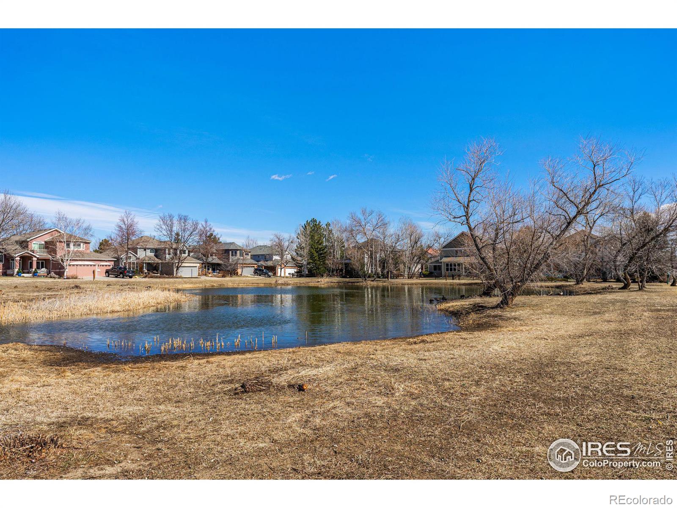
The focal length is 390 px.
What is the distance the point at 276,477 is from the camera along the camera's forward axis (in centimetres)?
461

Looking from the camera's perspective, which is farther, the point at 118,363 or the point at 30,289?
the point at 30,289

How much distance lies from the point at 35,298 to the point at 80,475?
107ft

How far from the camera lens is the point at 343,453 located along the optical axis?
521cm

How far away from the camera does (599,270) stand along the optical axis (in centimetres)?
5031

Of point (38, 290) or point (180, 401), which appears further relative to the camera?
point (38, 290)

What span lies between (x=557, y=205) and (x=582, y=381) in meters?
18.6

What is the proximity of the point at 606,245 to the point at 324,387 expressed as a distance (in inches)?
1540

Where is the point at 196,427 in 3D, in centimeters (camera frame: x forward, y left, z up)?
(624, 225, -276)

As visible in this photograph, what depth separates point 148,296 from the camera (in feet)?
106

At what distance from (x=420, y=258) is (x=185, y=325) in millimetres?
62467

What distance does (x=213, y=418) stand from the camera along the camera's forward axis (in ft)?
21.9

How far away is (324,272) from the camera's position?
7844 cm

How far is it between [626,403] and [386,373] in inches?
178

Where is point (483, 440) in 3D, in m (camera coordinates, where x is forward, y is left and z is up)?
(5.48, -2.03, -2.60)

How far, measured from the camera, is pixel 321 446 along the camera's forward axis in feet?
17.7

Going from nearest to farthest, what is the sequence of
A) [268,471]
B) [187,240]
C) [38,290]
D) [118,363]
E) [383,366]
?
1. [268,471]
2. [383,366]
3. [118,363]
4. [38,290]
5. [187,240]

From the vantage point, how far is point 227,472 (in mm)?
4766

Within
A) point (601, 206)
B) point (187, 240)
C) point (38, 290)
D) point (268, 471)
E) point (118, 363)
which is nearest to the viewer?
point (268, 471)

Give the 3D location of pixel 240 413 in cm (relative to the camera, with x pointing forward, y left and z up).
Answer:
(684, 171, -278)

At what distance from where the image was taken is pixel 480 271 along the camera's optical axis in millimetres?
28281

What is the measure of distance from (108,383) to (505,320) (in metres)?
16.3

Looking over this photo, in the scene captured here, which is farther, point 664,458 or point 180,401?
point 180,401
